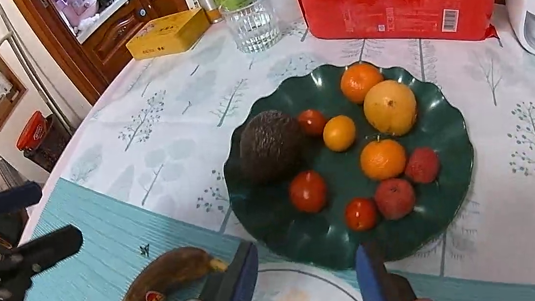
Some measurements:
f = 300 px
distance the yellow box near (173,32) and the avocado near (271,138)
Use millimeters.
403 mm
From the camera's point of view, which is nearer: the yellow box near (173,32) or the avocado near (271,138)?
the avocado
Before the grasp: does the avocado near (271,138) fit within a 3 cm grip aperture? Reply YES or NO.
NO
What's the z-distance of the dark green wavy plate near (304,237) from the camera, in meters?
0.253 m
